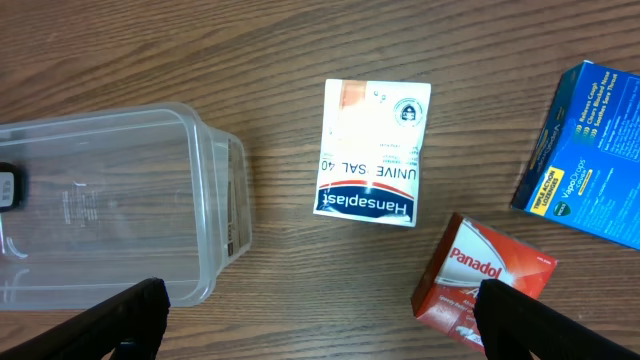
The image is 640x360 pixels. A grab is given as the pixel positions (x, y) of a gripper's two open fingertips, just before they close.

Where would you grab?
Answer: [[317, 148], [425, 157]]

